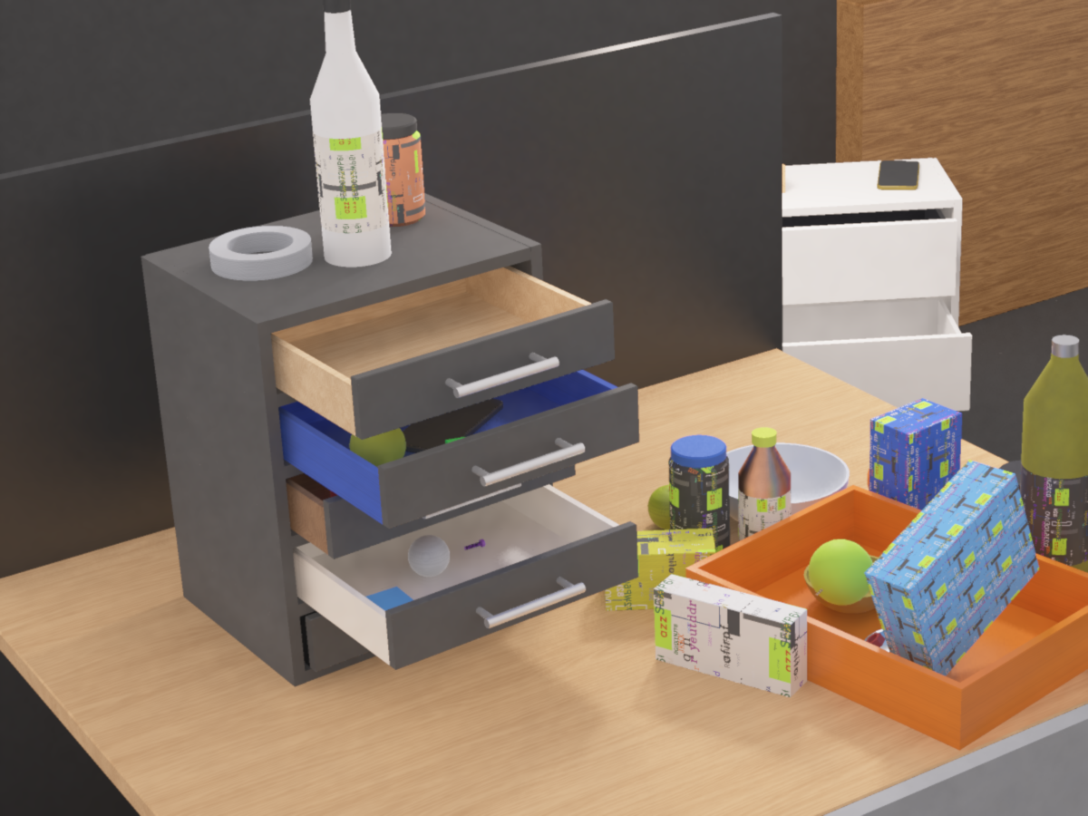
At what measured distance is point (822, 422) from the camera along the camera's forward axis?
3.176 metres

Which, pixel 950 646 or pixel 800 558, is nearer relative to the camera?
pixel 950 646

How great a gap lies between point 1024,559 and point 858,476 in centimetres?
49.6

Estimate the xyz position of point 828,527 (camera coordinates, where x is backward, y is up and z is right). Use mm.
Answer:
(-2793, -147, 351)

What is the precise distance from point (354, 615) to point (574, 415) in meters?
0.322

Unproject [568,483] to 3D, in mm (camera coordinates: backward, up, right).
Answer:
(-3034, -101, 32)

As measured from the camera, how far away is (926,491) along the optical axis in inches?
109.73

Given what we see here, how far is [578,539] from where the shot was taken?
8.641ft

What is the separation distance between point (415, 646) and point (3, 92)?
11.366ft

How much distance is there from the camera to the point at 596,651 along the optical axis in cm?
262.1

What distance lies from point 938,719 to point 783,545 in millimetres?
397

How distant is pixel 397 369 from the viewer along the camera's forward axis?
91.27 inches

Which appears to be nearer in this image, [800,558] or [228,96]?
[800,558]

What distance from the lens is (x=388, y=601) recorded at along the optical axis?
2.448 metres

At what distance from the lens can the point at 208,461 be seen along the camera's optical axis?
2610 mm

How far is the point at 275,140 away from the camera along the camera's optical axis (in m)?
2.865

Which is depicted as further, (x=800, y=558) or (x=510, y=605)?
(x=800, y=558)
